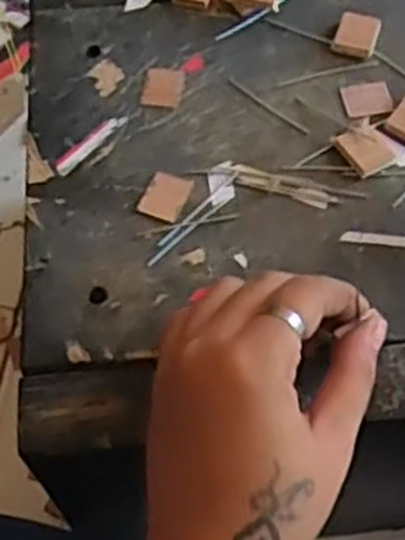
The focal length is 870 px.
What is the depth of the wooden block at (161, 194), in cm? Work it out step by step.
Endpoints: (176, 175), (154, 218)
Actual span ≈ 2.2 cm
Span in the image = √((176 − 154)² + (218 − 175)²) = 48 px
Depth = focal length × actual span / span in the image = 870 × 2.2 / 48 = 39.9 cm
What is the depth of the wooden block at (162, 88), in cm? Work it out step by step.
Endpoints: (141, 89), (184, 89)
Actual span ≈ 2.1 cm
Span in the image = 184 − 141 = 43 px
Depth = focal length × actual span / span in the image = 870 × 2.1 / 43 = 42.5 cm
